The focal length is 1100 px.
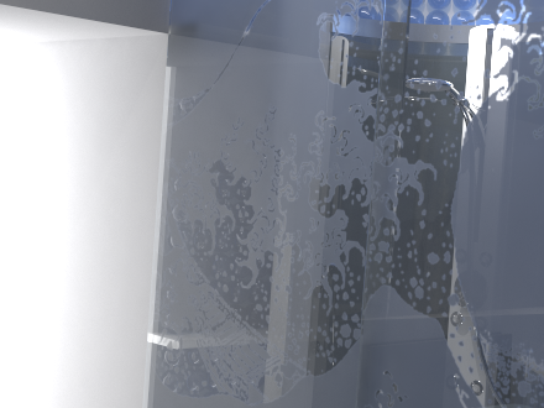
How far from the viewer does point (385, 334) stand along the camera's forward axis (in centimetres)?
318

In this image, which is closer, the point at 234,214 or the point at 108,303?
the point at 234,214

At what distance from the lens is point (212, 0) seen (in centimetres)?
379

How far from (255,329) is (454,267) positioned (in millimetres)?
834

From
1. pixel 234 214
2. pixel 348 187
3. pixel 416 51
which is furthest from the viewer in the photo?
pixel 234 214

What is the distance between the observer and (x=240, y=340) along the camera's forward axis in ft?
12.0

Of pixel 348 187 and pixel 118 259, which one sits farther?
pixel 118 259

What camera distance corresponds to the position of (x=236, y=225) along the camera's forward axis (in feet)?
12.1

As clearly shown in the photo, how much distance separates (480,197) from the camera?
9.74 ft

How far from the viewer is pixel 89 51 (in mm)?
4342

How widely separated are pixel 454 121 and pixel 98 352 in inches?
73.6

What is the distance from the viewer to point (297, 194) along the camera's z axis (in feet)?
11.4

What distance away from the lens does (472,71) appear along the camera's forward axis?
299 cm

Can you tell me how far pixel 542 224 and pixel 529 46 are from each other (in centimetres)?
46

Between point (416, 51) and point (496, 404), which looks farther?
point (416, 51)

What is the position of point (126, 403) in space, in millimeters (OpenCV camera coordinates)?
(-546, 748, 4108)

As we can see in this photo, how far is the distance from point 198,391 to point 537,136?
61.3 inches

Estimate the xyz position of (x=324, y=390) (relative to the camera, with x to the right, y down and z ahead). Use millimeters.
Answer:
(159, 568, 3377)

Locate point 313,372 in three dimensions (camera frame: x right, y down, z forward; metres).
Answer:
(0.13, 0.52, 3.41)

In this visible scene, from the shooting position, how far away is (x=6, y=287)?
4735mm

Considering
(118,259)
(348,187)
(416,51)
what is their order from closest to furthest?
(416,51) < (348,187) < (118,259)

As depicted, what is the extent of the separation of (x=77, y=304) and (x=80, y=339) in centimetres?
14

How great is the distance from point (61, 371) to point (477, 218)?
212cm
